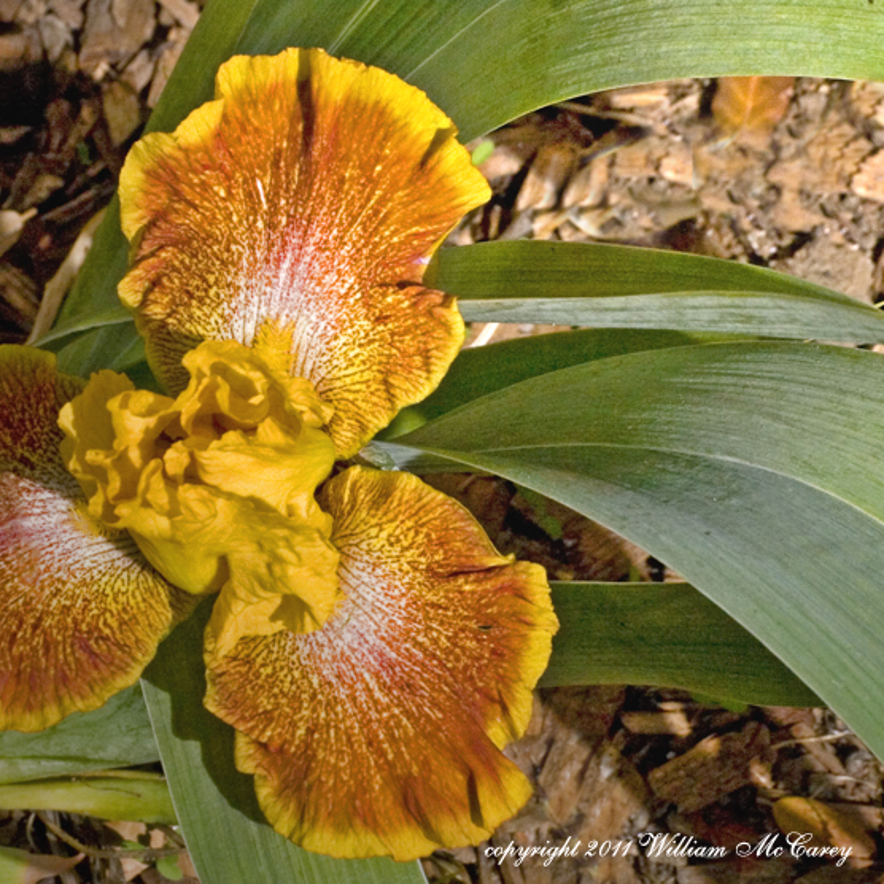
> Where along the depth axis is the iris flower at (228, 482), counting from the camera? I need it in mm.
163 mm, roughly.
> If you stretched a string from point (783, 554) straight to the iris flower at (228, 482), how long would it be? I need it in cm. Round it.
About 7 cm, straight-line.
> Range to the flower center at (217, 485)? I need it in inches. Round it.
About 6 in from the camera.
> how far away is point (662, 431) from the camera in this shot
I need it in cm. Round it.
I'd say 17 cm.
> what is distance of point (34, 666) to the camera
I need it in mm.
Point (34, 666) sits about 174 mm away.
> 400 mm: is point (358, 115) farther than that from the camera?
no
